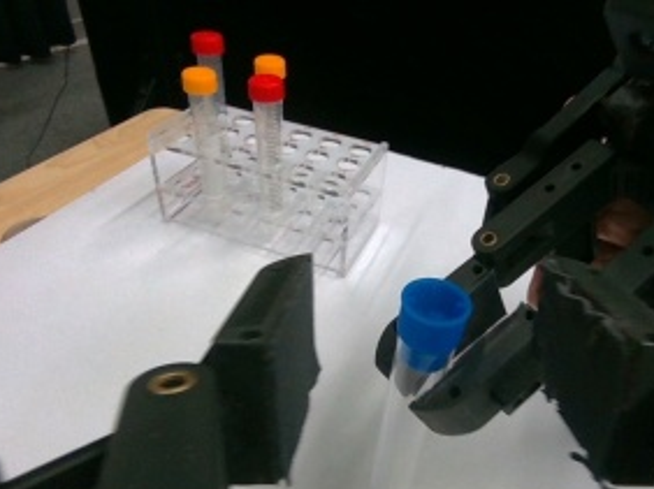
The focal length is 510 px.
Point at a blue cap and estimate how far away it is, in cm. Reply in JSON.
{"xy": [437, 304], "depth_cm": 12.2}
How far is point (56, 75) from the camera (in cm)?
203.7
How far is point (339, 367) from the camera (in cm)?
30.7
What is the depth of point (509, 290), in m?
0.376
